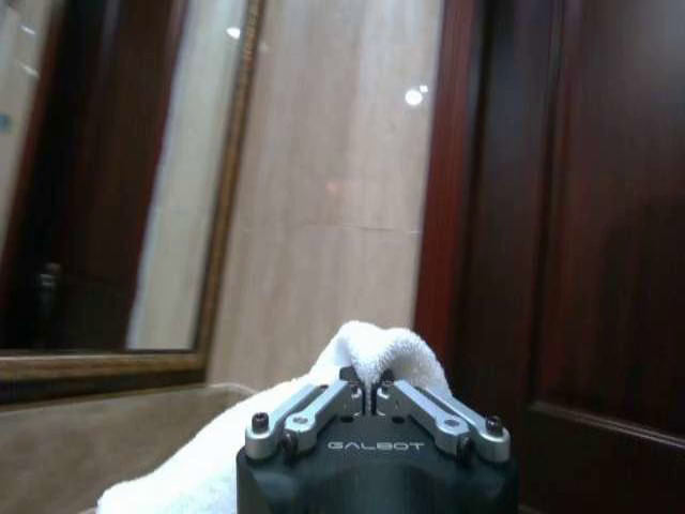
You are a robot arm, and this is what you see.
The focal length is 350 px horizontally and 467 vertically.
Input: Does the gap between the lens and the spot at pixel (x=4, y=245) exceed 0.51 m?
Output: yes
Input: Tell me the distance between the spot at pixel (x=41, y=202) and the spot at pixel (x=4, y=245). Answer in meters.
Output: roughly 0.16 m
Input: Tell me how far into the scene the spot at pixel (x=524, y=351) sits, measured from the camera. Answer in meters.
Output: roughly 0.62 m
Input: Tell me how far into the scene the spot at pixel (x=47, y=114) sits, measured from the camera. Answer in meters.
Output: roughly 1.27 m
